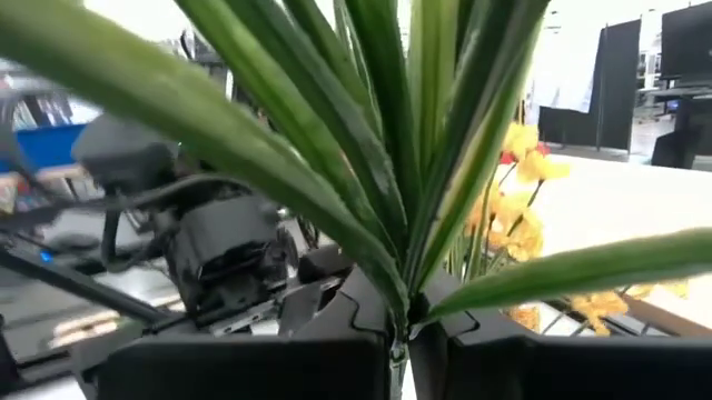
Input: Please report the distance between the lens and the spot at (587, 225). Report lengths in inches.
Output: 29.4
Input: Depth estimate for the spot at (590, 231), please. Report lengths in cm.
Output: 71.7
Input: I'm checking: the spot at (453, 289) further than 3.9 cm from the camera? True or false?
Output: True.
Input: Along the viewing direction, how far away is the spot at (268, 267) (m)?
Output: 0.260
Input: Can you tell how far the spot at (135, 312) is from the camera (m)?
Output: 0.478
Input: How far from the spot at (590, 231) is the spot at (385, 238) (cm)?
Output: 79.1
